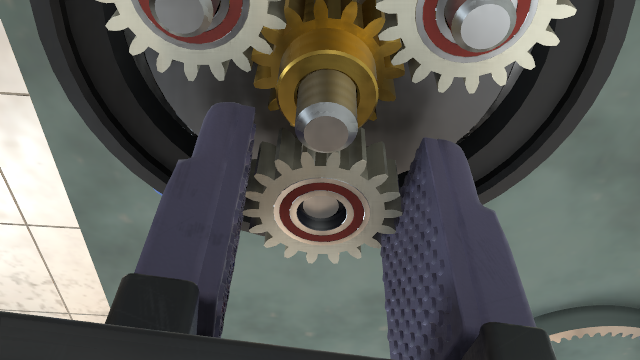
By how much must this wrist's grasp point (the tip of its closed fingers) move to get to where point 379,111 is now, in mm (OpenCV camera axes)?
(14, -18, 2)

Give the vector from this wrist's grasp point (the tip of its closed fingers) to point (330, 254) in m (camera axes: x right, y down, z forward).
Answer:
(0.002, 0.020, 0.006)

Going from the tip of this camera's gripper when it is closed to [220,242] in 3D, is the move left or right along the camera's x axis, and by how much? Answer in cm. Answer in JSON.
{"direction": "left", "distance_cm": 1.8}

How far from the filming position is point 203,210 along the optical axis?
3.50 inches

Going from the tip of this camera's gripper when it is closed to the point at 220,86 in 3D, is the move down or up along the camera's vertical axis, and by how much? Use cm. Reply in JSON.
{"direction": "up", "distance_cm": 2.4}

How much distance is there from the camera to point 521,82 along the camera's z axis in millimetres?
134

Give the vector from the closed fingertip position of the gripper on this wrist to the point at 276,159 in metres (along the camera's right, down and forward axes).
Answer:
(-0.011, -0.005, -0.015)

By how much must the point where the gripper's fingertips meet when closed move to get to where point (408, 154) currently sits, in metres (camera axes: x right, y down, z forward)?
(0.023, -0.007, 0.012)

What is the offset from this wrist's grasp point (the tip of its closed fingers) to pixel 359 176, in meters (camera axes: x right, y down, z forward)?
(0.008, -0.001, -0.013)

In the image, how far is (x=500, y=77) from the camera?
112 millimetres

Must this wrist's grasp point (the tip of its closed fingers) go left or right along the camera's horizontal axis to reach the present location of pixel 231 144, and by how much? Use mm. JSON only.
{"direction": "left", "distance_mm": 19}

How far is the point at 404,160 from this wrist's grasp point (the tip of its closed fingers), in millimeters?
27

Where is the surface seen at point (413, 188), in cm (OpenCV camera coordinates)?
(2.2, 0.2, 12.1)

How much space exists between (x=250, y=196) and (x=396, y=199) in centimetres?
3.6

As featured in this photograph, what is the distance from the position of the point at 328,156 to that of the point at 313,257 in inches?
1.38

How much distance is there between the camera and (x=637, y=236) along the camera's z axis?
0.863 ft

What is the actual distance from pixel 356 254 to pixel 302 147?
0.037 m

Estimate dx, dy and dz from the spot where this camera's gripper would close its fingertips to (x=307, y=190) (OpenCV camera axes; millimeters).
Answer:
(-4, 3, -10)

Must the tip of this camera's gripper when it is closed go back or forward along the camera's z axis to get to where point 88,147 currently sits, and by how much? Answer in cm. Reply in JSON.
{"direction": "forward", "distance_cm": 10.1}

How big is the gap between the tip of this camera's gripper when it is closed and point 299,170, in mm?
15
